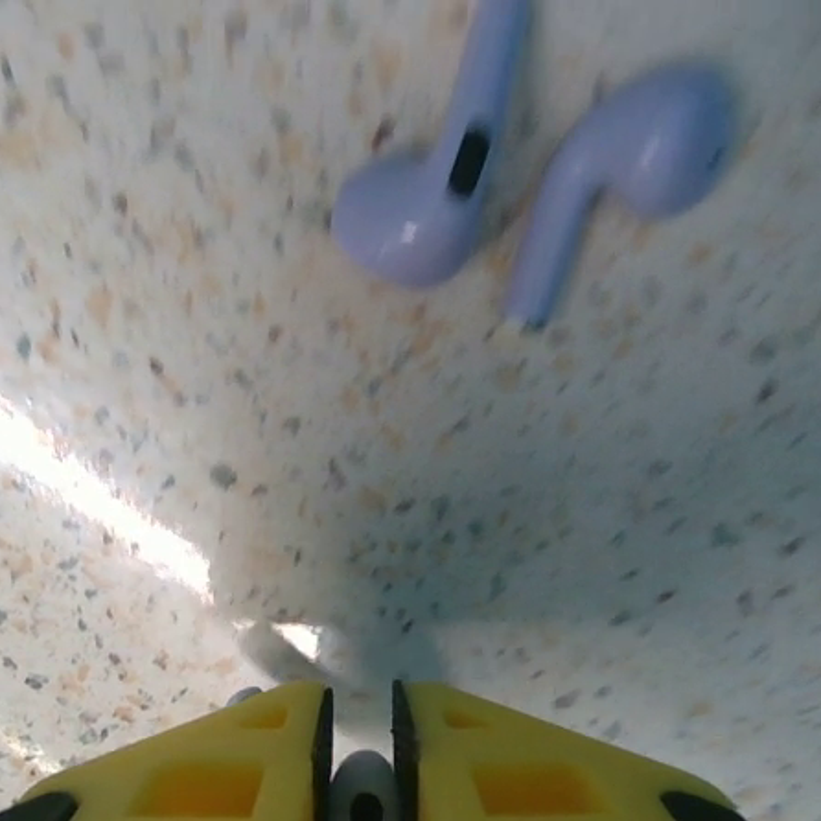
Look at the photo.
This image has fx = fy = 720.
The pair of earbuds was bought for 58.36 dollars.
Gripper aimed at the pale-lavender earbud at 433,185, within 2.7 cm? No
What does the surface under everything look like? It is a pale, glossy surface speckled with grey, tan and dark flecks.
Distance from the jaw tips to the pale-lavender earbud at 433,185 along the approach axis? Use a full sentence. The pale-lavender earbud at 433,185 lies ahead of the gripper tips, along the gripper axis, by 1.1 cm.
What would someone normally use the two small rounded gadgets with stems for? Listening to audio
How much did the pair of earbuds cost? 58.36 dollars
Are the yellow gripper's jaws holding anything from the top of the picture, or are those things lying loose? Those things are lying loose, out of the gripper's grasp.
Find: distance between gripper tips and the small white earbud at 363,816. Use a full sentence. The small white earbud at 363,816 is located 1.2 cm from the end effector's fingertips.
